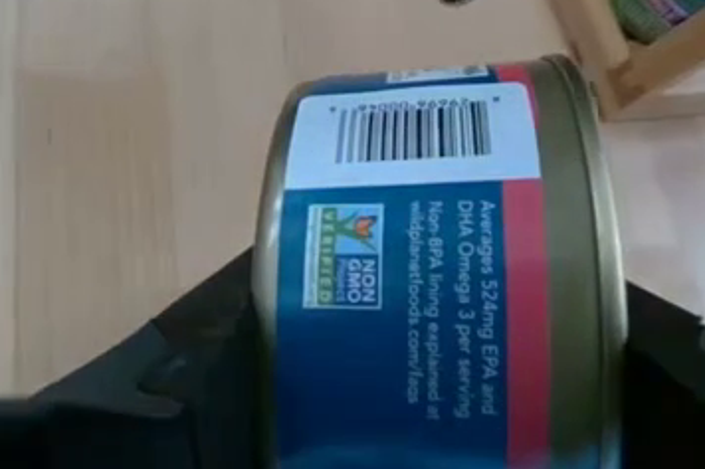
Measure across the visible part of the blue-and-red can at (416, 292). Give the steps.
Actual span ≈ 4.7 cm
Edge pixels: (254, 292), (622, 292)
Apparent span = 622 − 254 = 368 px
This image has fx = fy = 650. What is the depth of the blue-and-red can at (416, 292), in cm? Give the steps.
Distance from the camera = focal length × actual span / apparent span = 650 × 4.7 / 368 = 8.3 cm
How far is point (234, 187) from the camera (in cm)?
22.6
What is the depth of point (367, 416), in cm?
8.4
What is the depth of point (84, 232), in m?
0.200
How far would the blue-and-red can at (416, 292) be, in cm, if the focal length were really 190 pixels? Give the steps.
Distance from the camera = focal length × actual span / apparent span = 190 × 4.7 / 368 = 2.4 cm
